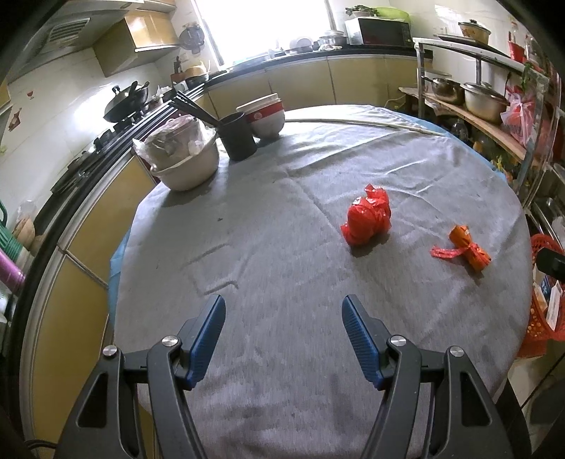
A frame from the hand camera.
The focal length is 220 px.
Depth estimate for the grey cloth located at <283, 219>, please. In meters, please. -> 0.326m or so.
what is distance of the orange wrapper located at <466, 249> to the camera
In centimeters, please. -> Roughly 19.1cm.
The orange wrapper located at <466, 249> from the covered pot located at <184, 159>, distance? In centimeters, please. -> Close to 50.5cm.
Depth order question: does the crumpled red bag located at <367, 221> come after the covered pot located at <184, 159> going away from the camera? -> No
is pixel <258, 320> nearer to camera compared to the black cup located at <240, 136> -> Yes
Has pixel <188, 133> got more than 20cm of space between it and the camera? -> Yes
